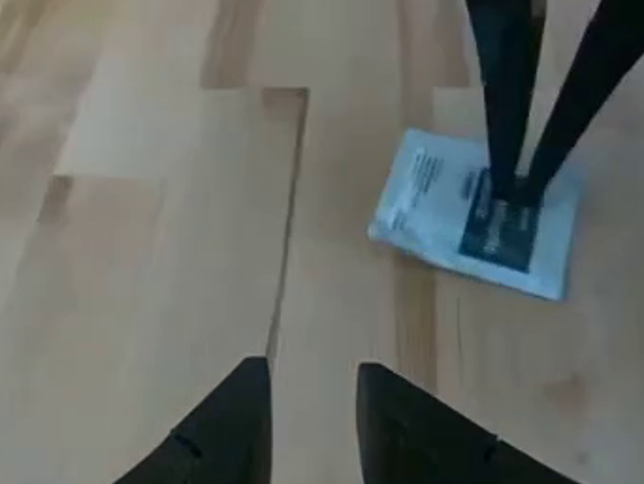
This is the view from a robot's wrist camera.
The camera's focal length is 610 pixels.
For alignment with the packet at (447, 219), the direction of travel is right.
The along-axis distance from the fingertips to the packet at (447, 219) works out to 8.4 centimetres.
